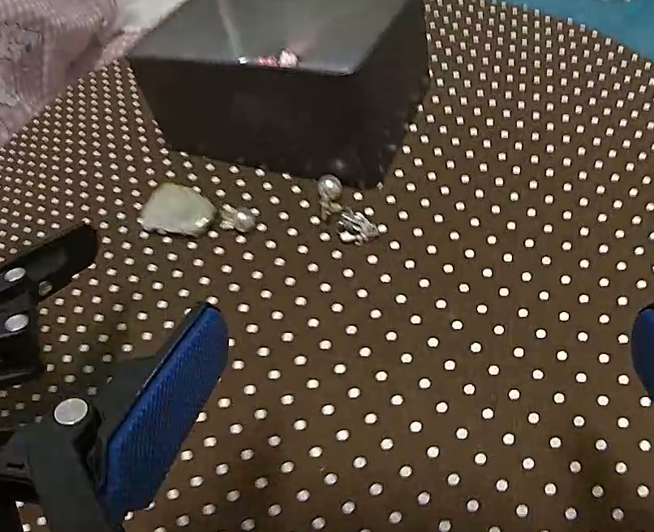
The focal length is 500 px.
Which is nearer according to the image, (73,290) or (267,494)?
(267,494)

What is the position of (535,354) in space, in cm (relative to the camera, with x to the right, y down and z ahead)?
(7.7, 3.6, 17.7)

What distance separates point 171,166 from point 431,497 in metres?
0.227

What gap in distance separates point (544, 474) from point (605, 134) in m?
0.179

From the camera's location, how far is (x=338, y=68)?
19.1 cm

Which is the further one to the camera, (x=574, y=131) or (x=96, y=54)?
(x=96, y=54)

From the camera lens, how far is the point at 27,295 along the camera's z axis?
0.484 ft

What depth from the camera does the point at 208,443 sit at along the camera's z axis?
188mm

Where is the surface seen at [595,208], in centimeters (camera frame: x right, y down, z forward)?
(12.2, -2.3, 20.6)

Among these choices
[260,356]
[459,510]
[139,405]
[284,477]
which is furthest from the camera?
[260,356]

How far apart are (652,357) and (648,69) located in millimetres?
247

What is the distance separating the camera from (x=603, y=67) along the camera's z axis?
0.258m

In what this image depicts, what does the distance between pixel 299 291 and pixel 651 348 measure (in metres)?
0.150

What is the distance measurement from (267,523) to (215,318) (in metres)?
0.093

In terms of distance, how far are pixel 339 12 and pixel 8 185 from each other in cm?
27.5

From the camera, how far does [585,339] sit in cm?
17.5

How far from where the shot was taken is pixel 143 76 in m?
0.250

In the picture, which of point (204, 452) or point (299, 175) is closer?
point (204, 452)

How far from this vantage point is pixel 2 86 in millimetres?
699

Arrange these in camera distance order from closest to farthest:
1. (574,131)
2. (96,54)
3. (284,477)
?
1. (284,477)
2. (574,131)
3. (96,54)

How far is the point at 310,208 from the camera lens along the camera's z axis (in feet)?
0.804

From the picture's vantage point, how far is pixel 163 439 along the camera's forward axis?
0.296 feet

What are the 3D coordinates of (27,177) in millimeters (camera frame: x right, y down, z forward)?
(-223, -51, 318)
